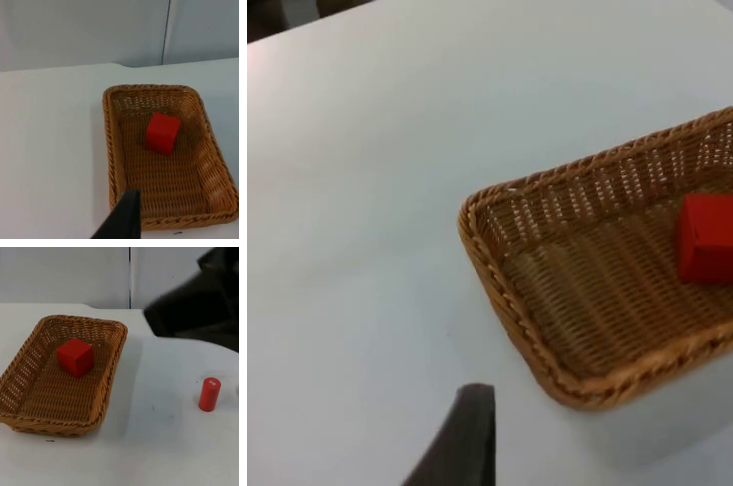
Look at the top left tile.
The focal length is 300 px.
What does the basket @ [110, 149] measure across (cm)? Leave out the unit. 18.3
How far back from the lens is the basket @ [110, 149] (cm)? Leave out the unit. 47.4
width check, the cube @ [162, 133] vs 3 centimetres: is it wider yes
